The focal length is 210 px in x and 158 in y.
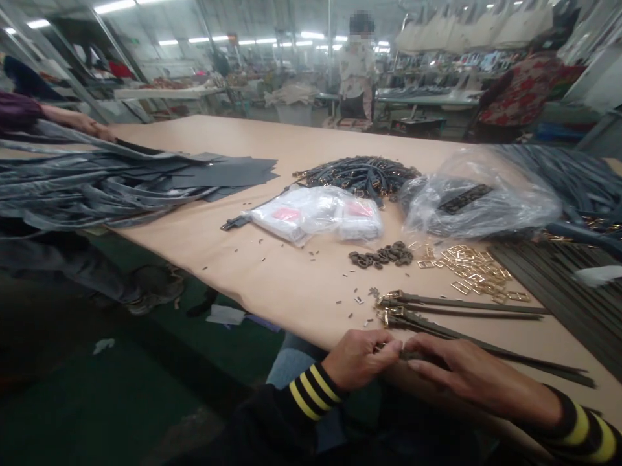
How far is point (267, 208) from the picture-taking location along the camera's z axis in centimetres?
52.5

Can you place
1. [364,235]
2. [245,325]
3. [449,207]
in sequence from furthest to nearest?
[245,325]
[449,207]
[364,235]

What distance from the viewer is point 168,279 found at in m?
1.337

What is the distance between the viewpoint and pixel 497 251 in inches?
16.07

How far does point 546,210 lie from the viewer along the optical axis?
13.11 inches

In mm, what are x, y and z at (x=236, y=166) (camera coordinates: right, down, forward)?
(-279, -336, 806)

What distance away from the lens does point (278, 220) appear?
0.476 meters

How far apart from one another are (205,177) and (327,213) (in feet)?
1.627

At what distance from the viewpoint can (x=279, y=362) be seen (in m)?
0.339

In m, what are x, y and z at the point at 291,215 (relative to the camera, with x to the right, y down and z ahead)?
(-0.044, -0.057, 0.487)

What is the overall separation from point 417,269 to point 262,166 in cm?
72.7

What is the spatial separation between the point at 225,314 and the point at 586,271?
4.185 ft

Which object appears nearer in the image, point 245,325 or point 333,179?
point 333,179

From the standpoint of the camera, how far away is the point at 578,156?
0.685 m

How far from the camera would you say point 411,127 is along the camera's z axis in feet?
6.314

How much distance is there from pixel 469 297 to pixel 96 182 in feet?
3.063

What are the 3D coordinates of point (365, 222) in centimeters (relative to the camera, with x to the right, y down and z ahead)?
(12.1, -3.2, 44.5)

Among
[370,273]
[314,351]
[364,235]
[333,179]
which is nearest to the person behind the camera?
[314,351]

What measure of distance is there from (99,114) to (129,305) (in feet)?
14.648

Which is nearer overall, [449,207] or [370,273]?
[370,273]

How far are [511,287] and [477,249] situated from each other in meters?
0.110

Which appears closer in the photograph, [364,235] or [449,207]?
[364,235]

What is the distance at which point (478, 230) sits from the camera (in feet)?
1.300
